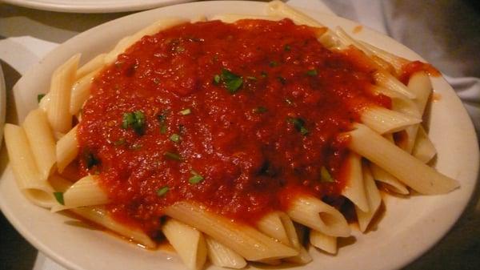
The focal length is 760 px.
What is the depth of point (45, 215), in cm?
31.6
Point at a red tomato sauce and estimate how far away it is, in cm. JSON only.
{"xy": [222, 120], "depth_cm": 32.2}
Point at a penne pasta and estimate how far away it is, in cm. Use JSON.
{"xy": [230, 232], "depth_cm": 30.3}
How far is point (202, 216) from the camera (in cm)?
30.7
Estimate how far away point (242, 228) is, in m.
0.306
